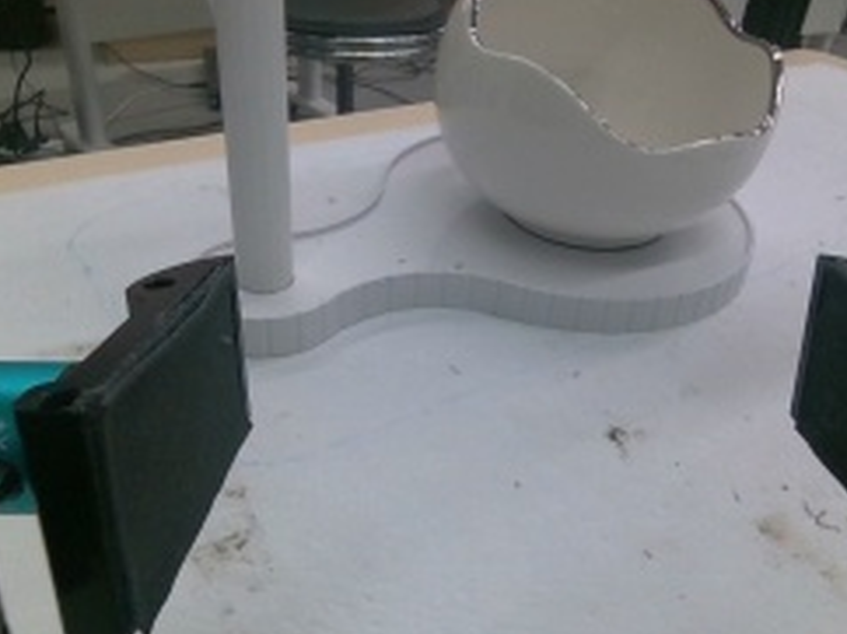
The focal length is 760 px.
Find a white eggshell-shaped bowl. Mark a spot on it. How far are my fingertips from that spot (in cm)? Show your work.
Where the fingertips would meet: at (520, 345), depth ≈ 11.4 cm
White eggshell-shaped bowl: at (607, 89), depth ≈ 36.1 cm
Ahead = object depth - fingertip depth = 36.1 - 11.4 = 24.7 cm
Right of the fingertips ≈ 6.2 cm
Down from the fingertips ≈ -10.5 cm
Total distance = √(ahead² + right² + down²) = √(24.7² + 6.2² + (-10.5)²) = 27.5 cm
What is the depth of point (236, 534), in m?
0.196
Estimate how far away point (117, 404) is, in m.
0.070
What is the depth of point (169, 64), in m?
2.408
